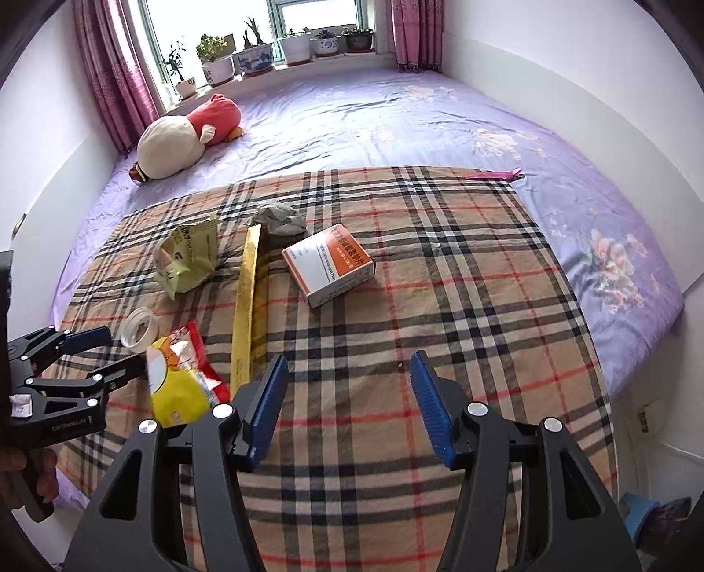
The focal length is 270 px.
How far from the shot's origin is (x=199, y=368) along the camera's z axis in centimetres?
15.2

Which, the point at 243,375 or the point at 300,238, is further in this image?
the point at 300,238

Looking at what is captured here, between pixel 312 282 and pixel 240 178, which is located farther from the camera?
pixel 240 178

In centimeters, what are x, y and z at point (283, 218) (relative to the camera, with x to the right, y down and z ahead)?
(-5.5, -5.8, 21.2)

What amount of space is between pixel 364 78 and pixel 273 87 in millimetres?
542

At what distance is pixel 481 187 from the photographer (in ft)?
0.84

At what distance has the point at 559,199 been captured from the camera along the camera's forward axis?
1.943ft

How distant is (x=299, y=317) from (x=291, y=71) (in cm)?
169.3

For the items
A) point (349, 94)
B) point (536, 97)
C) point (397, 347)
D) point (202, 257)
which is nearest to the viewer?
point (397, 347)

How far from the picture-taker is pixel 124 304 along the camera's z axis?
0.673 ft

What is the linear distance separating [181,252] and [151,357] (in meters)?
0.09

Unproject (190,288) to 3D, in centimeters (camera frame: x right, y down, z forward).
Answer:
(-13.0, -0.1, 19.3)

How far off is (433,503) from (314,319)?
0.13m

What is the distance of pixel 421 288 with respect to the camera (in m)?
0.18

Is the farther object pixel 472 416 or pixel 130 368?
pixel 130 368

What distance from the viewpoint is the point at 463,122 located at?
87.8 centimetres

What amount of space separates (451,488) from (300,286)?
0.15 meters

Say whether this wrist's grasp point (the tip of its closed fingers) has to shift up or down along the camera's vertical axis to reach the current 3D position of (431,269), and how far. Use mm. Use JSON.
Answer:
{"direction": "up", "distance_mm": 51}

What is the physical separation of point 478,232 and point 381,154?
64.8 cm

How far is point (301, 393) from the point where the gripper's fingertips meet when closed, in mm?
42

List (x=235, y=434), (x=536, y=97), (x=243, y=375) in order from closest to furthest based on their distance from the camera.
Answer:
(x=235, y=434)
(x=243, y=375)
(x=536, y=97)

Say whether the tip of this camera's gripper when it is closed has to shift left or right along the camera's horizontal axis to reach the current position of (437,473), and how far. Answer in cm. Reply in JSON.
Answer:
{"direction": "right", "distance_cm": 4.4}

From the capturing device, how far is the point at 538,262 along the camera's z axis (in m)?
0.19

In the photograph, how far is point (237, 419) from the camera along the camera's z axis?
7.3cm

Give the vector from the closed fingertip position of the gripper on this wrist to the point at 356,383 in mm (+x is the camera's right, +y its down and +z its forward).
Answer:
(2, 17, 19)

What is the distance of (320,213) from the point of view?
0.25m

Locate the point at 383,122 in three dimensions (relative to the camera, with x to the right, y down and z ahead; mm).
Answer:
(123, -647, 897)
